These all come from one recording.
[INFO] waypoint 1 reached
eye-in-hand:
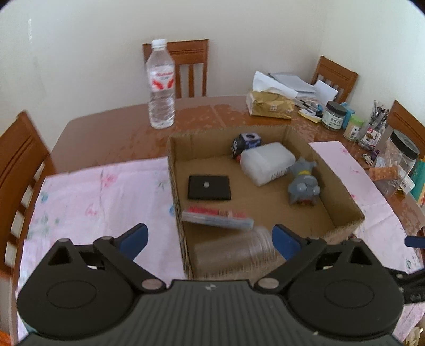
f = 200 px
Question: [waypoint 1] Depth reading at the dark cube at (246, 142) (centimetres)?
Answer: 34.4 centimeters

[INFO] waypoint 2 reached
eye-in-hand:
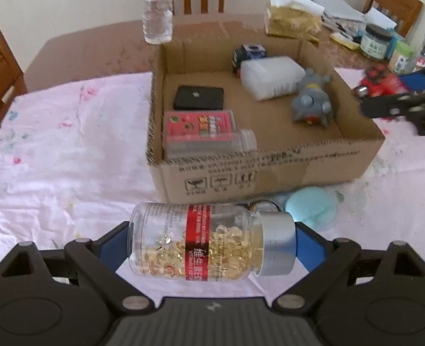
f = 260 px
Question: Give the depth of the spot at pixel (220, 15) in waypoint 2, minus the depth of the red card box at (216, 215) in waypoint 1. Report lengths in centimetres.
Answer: 34.4 centimeters

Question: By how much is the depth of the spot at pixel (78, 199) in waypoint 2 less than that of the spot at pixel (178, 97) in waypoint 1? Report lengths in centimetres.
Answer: 88.0 centimeters

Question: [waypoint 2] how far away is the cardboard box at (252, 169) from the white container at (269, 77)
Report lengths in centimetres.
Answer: 16.7 centimeters

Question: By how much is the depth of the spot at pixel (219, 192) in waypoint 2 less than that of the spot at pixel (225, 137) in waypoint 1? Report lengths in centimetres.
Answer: 9.7 centimeters

